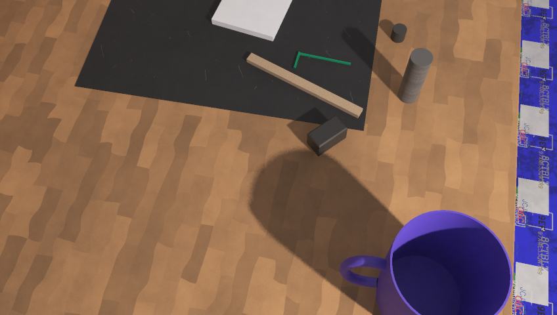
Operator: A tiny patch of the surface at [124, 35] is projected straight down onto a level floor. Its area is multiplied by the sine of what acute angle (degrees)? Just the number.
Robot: 90
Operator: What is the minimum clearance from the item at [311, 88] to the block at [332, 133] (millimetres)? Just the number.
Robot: 23
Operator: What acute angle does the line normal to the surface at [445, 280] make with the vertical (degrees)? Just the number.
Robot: 0
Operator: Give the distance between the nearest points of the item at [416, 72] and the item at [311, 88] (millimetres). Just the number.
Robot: 49
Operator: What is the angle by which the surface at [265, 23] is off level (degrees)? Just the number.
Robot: 0
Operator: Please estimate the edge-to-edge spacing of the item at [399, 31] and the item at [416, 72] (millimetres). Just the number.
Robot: 67
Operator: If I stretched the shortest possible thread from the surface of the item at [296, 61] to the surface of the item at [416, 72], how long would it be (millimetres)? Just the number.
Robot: 69
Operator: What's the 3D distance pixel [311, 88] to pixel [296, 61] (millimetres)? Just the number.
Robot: 48
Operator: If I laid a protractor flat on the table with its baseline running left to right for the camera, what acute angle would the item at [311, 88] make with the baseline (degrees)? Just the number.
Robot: 32
